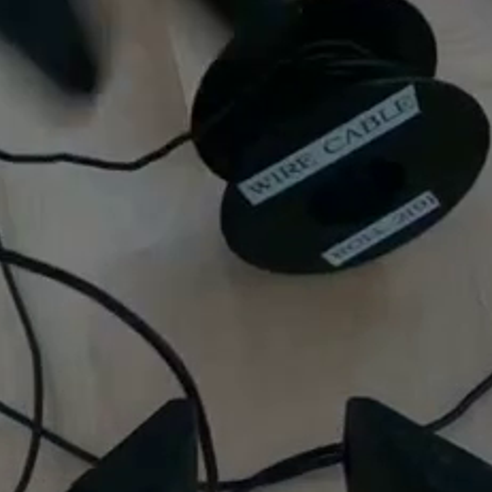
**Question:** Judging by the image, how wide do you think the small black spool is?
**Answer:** 0.051 meters

